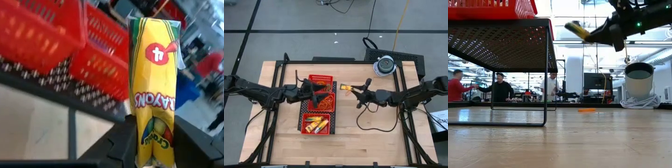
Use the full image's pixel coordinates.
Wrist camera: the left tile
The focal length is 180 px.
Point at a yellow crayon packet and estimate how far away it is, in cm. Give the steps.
Position in the image: (154, 74)
Edges: (156, 19), (156, 166)
Span in pixels = 166 - 19 = 147 px
Actual span ~ 7.7 cm
Depth = focal length * actual span / span in pixels = 180 * 7.7 / 147 = 9.4 cm
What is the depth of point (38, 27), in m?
0.148
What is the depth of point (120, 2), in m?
2.054
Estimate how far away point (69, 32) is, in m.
0.216
